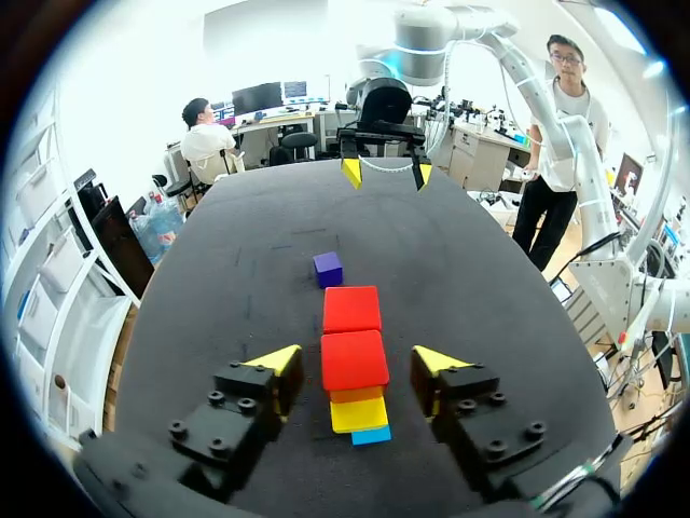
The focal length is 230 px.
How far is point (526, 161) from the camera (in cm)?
165.8
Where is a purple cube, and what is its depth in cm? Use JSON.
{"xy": [327, 263], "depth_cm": 27.5}
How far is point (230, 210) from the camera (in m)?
0.43
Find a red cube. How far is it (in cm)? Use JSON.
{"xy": [350, 307], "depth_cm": 12.4}
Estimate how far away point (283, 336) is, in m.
0.23
